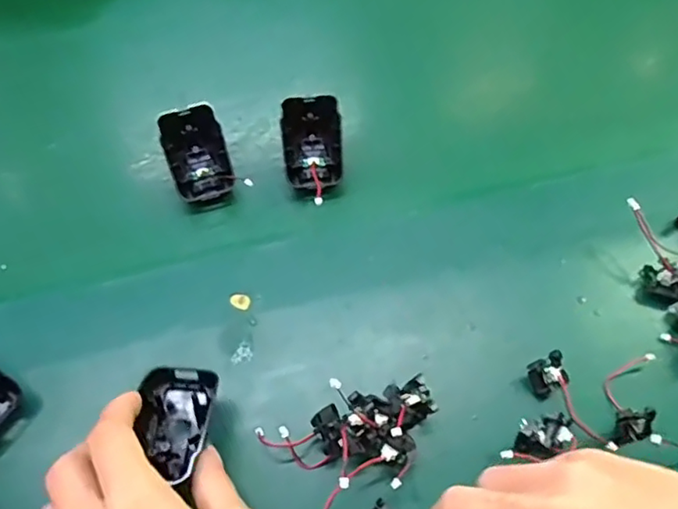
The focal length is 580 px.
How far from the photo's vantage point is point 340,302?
0.38 m

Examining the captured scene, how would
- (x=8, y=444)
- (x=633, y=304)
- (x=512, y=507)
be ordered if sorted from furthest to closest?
(x=633, y=304)
(x=8, y=444)
(x=512, y=507)

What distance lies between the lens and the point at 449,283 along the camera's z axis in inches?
15.33

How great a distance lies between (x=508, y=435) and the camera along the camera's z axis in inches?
13.25

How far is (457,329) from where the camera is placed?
36.8 cm

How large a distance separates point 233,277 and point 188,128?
12.0 centimetres

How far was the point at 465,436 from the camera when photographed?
1.110ft

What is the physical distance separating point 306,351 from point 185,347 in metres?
0.08

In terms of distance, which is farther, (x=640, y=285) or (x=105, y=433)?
(x=640, y=285)

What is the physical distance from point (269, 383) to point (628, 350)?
0.22 m

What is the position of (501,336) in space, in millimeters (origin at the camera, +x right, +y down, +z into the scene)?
(103, 52, 366)

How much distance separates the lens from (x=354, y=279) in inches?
15.26

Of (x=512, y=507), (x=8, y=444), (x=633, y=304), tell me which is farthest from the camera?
(x=633, y=304)

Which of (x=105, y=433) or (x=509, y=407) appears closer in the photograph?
(x=105, y=433)

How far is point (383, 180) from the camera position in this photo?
0.96 m

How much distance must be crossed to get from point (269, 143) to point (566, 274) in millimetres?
241

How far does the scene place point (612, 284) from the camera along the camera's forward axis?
386mm

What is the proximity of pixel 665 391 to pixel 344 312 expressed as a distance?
0.20 metres

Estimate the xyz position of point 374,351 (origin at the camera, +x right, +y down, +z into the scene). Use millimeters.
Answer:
(22, 61, 364)

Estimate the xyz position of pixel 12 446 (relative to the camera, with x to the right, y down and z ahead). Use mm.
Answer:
(-188, 111, 335)

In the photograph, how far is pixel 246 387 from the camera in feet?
1.15

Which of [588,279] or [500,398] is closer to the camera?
[500,398]
